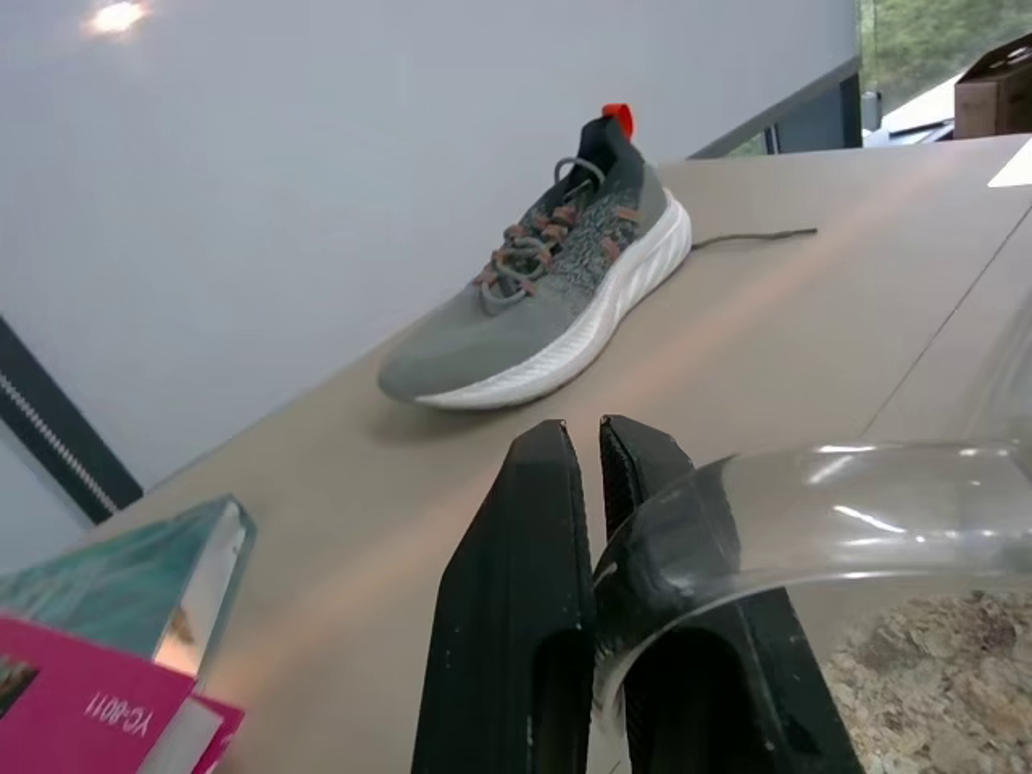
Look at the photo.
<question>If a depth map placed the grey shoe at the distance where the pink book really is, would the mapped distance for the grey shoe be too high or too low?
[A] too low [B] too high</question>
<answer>A</answer>
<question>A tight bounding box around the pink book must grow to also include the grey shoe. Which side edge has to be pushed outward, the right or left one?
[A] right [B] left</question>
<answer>A</answer>
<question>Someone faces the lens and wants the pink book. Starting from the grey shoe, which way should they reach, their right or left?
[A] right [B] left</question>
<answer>A</answer>
